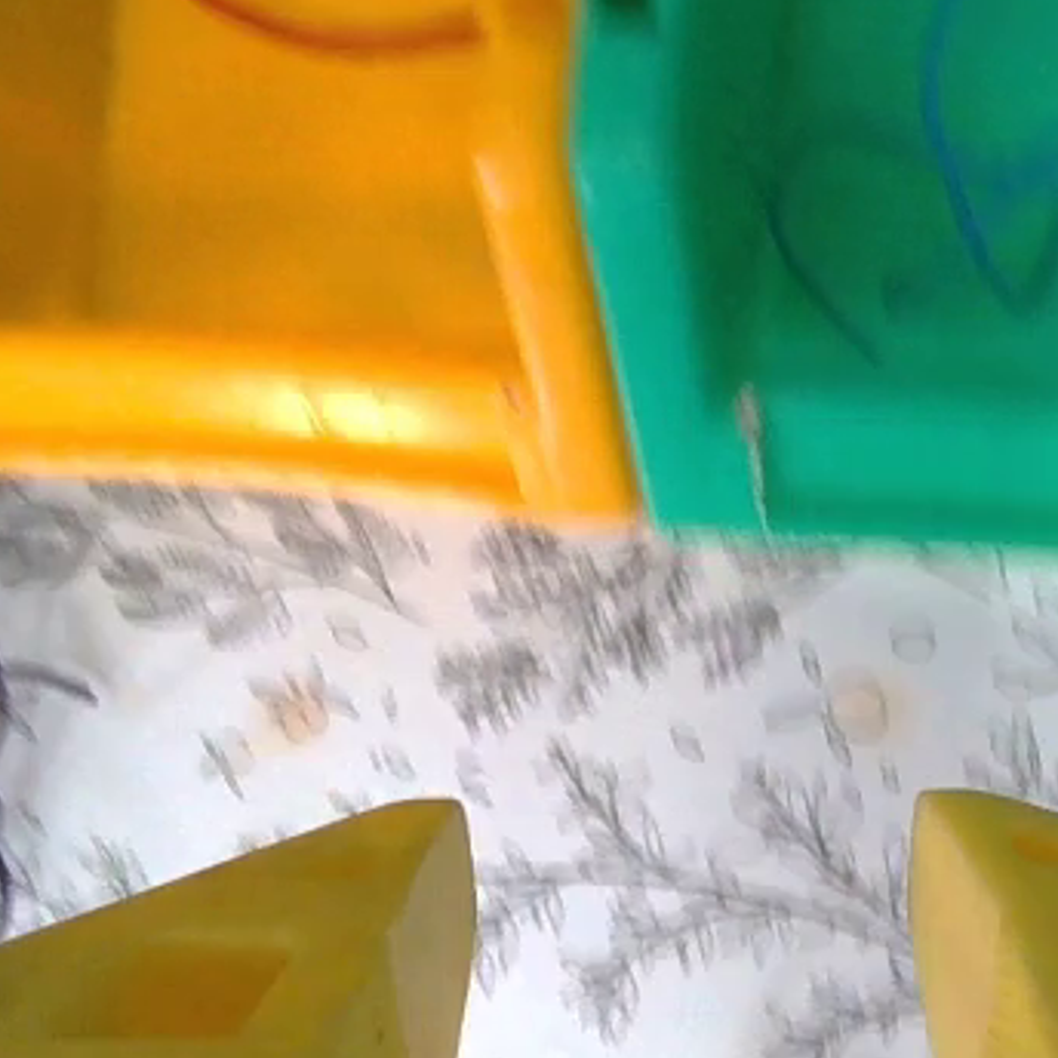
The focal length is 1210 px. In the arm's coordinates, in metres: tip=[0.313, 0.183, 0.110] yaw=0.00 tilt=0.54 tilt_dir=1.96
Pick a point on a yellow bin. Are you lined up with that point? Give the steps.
Yellow bin: pixel (130, 26)
Where the gripper would land: (822, 651)
Gap right in the picture: about -0.118 m
Gap up in the picture: about 0.109 m
Picture right, in the arm's axes = (cos(yaw), sin(yaw)) = (cos(0.00), sin(0.00)) = (1.000, 0.000)
Picture up, in the arm's axes = (-sin(yaw), cos(yaw)) = (0.000, 1.000)
Move = gap right * picture right + gap up * picture up = -0.118 * (1.000, 0.000) + 0.109 * (0.000, 1.000) = (-0.118, 0.109) m
New position = tip + move = (0.313, 0.183) + (-0.118, 0.109) = (0.195, 0.292) m
Length of the move = sqrt((-0.118)^2 + 0.109^2) = 0.161 m
Lined up (within 0.02 m)? 0.161 >= 0.02, so no
